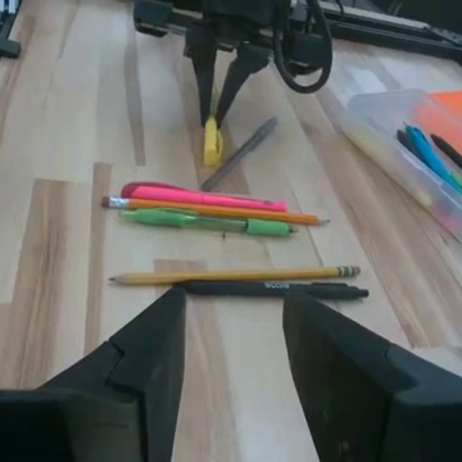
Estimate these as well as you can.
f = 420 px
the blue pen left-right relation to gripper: right
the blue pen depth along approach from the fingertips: 37 centimeters
